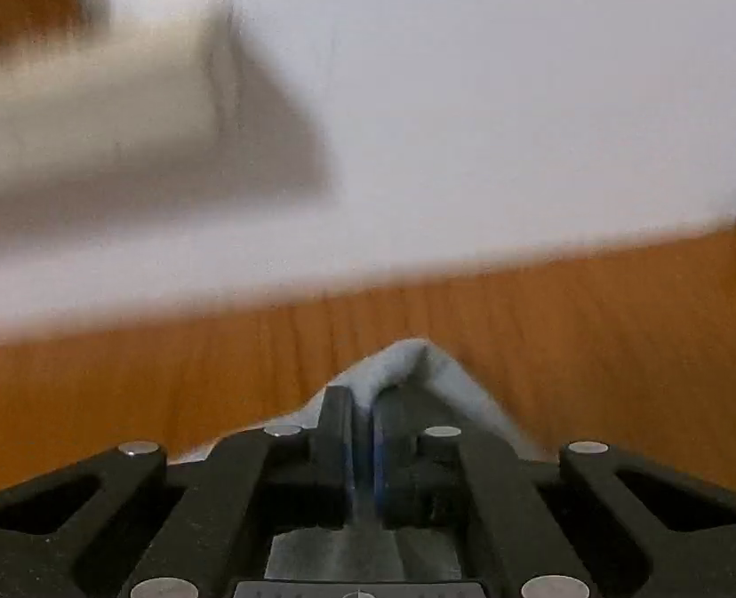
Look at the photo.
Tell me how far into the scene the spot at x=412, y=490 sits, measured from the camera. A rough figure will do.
9 centimeters
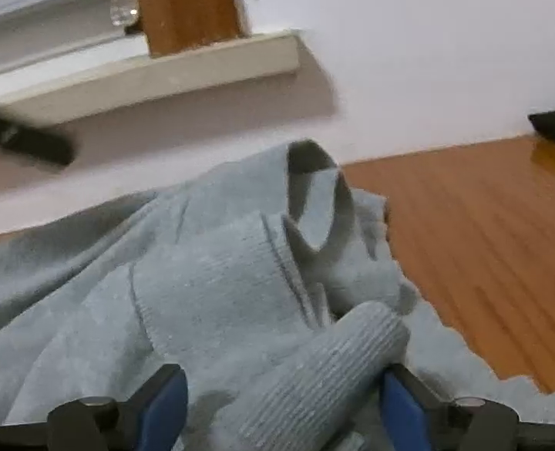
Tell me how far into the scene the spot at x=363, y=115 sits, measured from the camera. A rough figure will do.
46 centimeters
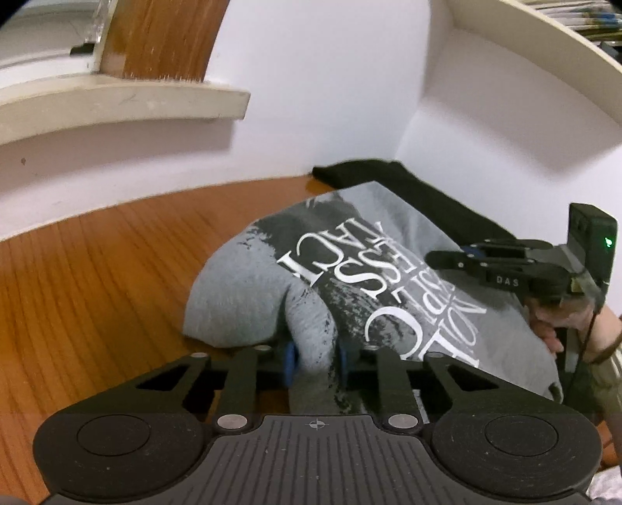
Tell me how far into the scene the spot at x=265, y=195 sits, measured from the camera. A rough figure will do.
33 centimeters
